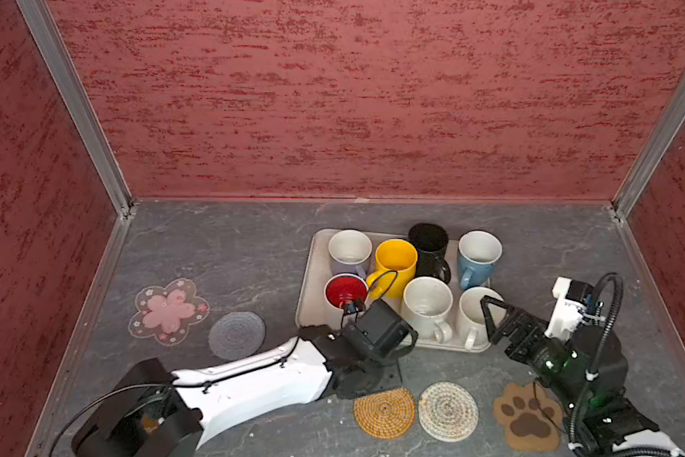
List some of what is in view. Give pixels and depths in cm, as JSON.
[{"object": "brown paw coaster", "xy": [529, 418], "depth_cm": 90.5}, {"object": "pink flower coaster", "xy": [165, 314], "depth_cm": 104.9}, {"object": "black mug", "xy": [429, 239], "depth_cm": 103.8}, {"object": "white mug purple band", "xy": [349, 251], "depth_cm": 109.6}]
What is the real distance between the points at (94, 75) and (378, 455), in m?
0.89
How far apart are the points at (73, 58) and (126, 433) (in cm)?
81.0
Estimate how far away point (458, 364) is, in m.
0.98
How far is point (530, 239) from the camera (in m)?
1.17
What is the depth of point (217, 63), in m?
0.99
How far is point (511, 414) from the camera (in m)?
0.91
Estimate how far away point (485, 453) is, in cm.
87.4
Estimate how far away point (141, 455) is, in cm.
45.4
